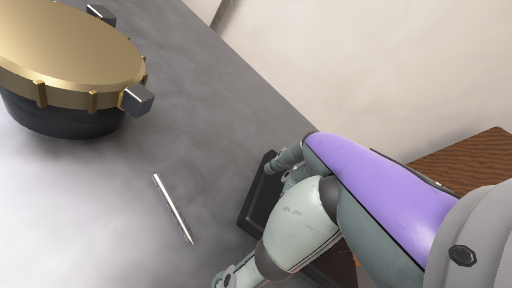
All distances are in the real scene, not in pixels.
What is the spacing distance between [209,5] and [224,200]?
4.554ft

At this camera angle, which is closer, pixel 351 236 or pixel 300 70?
pixel 351 236

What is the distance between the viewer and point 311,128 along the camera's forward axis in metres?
0.678

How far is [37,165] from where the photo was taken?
18.5cm

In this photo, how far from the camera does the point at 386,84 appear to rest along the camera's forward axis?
3.838 ft

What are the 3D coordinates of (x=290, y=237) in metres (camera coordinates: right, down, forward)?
(0.015, 0.041, 0.079)

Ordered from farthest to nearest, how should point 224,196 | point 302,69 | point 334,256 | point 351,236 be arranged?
1. point 302,69
2. point 334,256
3. point 224,196
4. point 351,236

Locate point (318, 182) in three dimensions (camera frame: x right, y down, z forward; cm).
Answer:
(2.8, 1.7, 8.1)

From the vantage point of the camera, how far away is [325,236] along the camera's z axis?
7.5 centimetres

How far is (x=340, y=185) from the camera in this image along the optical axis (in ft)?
0.239

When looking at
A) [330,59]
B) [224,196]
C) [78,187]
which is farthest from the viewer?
[330,59]

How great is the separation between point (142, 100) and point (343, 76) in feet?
4.298

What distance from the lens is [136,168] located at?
0.787 ft

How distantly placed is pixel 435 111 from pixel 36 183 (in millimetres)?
1720

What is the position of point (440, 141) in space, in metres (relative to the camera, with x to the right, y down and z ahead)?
(1.290, -0.017, 1.269)

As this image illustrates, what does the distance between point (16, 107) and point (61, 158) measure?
5.9 cm

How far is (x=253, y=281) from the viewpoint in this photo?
0.319 ft

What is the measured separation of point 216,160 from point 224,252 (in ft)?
0.477

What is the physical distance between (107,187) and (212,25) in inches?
51.73

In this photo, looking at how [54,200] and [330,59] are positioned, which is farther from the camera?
[330,59]

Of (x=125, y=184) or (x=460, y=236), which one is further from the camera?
(x=125, y=184)

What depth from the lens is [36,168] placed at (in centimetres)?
18.3

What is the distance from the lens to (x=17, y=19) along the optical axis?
6.20 inches
